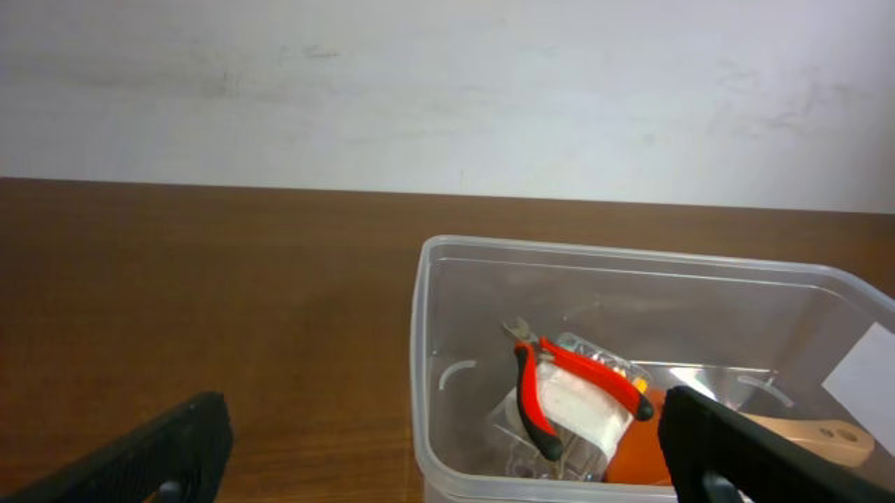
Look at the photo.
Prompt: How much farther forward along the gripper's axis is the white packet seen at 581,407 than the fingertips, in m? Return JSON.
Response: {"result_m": 0.133}

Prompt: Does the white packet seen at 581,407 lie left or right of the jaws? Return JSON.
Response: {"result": "right"}

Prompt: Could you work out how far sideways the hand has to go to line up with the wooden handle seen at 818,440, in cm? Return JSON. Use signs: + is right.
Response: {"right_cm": 23.7}

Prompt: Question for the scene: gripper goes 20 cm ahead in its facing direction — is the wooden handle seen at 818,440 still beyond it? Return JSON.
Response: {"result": false}

